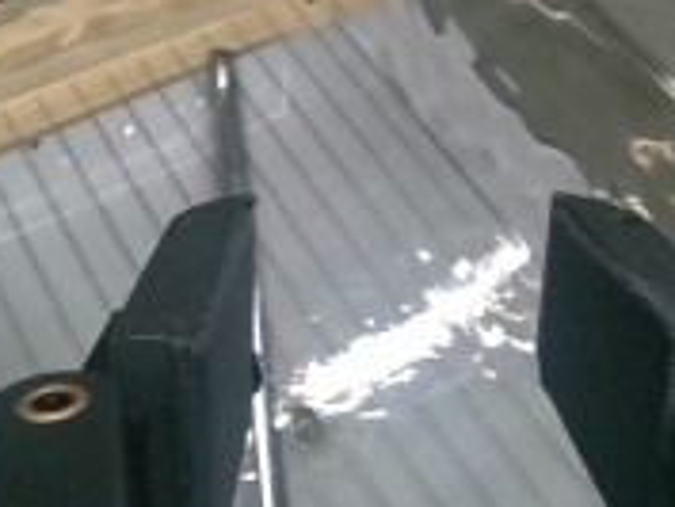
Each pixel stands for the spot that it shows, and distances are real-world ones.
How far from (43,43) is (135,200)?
0.05m

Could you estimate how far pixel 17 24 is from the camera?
0.709 feet

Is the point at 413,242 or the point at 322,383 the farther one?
the point at 413,242

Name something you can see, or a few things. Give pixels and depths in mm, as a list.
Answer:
- metal chopstick (234,162): 223 mm

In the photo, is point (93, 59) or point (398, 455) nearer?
point (398, 455)

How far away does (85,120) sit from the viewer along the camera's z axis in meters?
0.23

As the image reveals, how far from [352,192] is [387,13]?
0.168 ft

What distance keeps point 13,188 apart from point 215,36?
0.07m

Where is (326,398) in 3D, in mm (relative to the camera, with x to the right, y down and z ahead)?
(-3, 33, 194)

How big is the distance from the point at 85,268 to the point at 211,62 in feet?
0.24

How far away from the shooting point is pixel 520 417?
19.6 centimetres

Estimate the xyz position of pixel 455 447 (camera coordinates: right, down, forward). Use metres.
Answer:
(0.027, 0.044, 0.191)

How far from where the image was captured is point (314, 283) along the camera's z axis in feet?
0.68

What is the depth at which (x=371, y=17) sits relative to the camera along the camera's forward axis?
0.23 m

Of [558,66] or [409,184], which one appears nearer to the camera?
[558,66]

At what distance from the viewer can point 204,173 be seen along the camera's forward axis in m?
0.22

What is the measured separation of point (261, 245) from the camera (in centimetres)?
21.2

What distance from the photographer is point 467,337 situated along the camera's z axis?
0.20m
